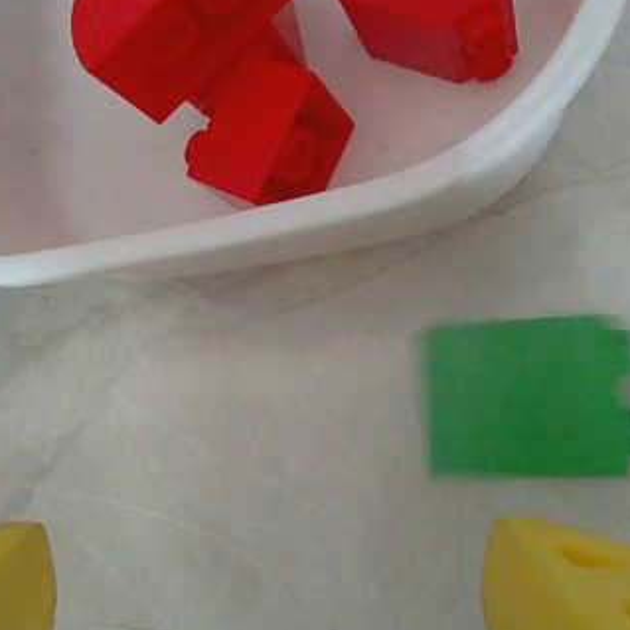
(1) How long would a straight line from the blurred green lego seen at [534, 399] to the white container seen at [461, 172] be?
Solution: 2.5 in
(2) What gripper opening do I need for the blurred green lego seen at [534, 399]?
Solution: 1.6 in
(3) In this picture, how far from the camera is the white container seen at [461, 172]?
Solution: 4.7 in
